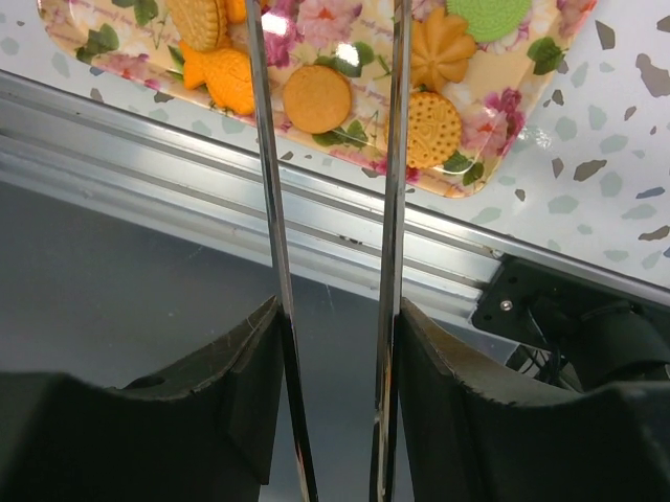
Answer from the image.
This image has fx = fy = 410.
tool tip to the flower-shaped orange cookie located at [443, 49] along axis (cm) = 15
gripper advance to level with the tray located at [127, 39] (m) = 0.19
